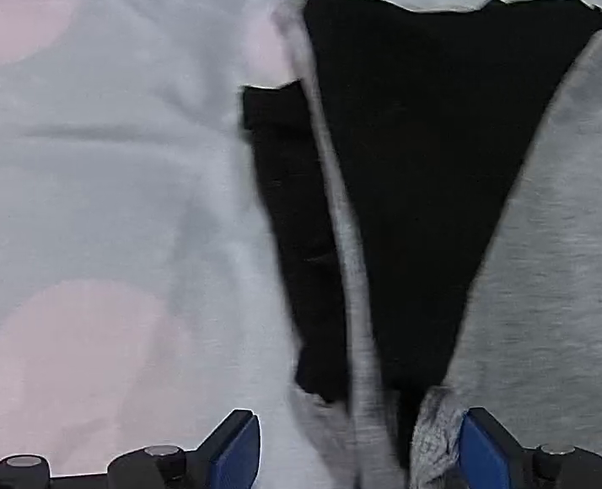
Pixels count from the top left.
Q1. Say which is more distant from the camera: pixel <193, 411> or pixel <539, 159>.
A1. I'd go with pixel <539, 159>.

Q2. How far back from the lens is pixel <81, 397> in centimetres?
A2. I'd say 17.1cm.

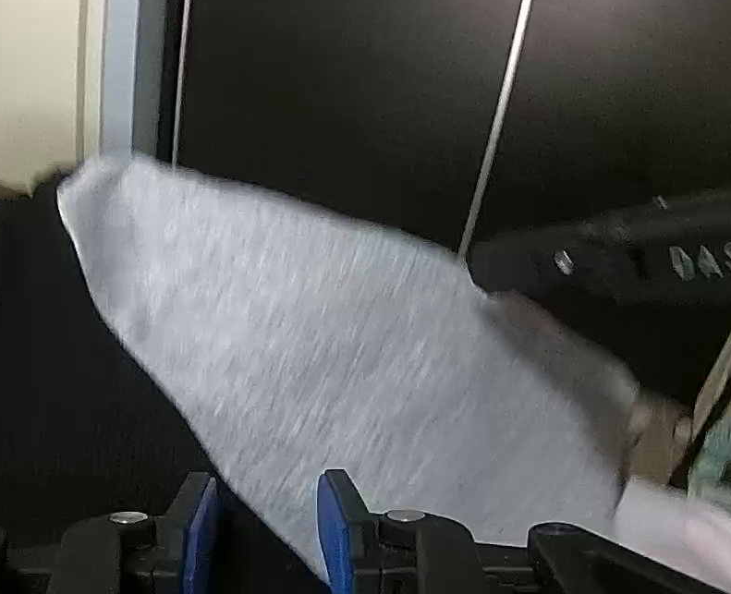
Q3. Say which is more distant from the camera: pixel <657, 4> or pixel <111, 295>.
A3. I'd go with pixel <657, 4>.

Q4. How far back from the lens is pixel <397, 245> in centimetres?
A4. I'd say 28.0cm.

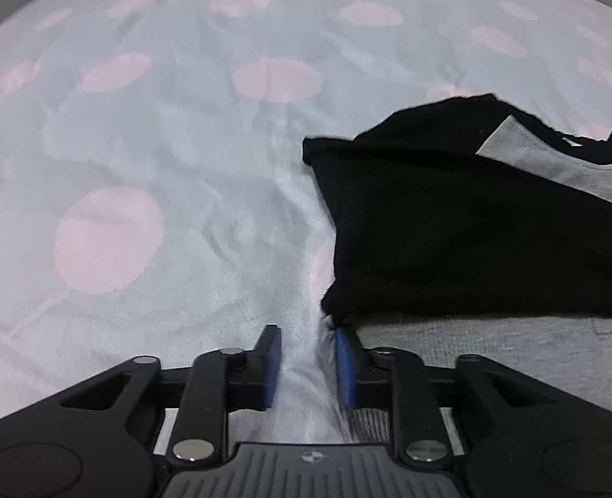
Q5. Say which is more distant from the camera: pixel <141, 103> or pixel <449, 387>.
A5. I'd go with pixel <141, 103>.

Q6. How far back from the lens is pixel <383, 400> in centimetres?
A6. I'd say 9.9cm.

